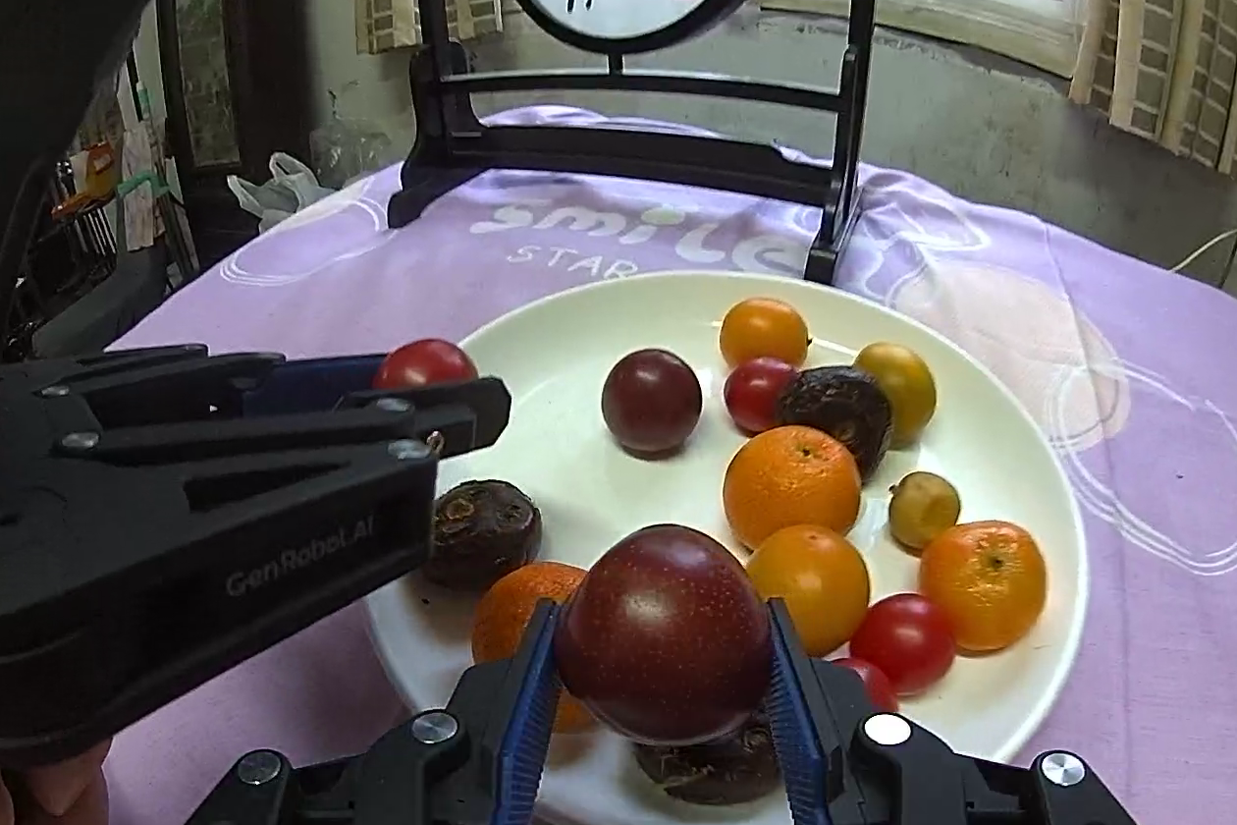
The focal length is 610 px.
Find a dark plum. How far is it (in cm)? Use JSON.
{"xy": [665, 645], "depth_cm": 9.2}
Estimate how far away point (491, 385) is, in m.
0.147
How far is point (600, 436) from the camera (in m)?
0.245
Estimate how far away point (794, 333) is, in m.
0.250
